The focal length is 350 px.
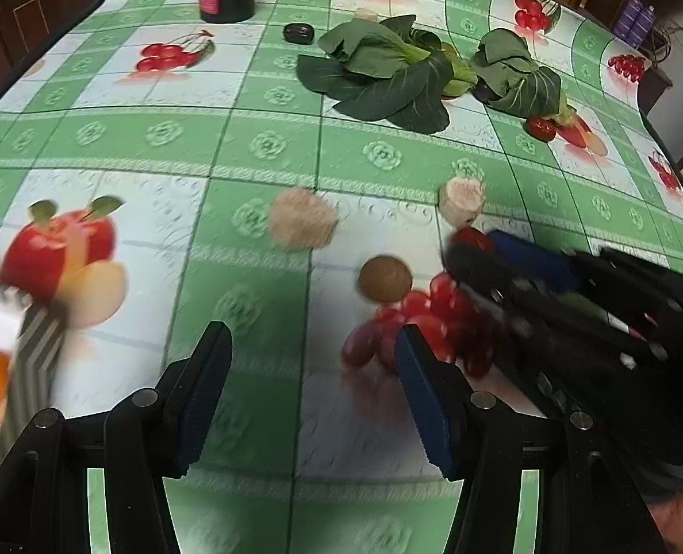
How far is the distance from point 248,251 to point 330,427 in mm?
88

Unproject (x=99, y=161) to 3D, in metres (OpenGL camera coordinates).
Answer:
(-0.145, 0.068, -0.168)

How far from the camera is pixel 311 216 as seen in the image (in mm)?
156

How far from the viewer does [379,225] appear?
180mm

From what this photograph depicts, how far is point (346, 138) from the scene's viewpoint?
20.4 centimetres

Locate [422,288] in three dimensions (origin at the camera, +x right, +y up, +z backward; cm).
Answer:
(3.9, -0.6, -16.8)

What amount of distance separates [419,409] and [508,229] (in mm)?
144

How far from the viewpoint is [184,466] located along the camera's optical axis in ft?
0.216

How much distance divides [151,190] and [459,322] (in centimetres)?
17.3

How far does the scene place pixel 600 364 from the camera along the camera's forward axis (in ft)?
0.291

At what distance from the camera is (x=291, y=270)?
161 millimetres

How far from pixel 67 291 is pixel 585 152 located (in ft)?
1.336

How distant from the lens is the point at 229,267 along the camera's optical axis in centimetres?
15.6

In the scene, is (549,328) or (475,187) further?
(475,187)

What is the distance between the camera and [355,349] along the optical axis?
0.494 feet

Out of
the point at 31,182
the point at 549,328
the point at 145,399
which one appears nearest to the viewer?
the point at 145,399

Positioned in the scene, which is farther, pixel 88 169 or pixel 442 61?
pixel 442 61

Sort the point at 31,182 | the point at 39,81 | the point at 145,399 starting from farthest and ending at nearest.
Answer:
the point at 39,81 → the point at 31,182 → the point at 145,399

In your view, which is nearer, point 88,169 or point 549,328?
point 549,328

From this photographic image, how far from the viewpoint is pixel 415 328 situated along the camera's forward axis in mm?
115

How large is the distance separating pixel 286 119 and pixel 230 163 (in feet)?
0.164

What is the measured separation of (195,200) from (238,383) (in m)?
0.096

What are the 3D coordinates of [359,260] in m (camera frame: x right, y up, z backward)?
(0.008, 0.008, -0.169)
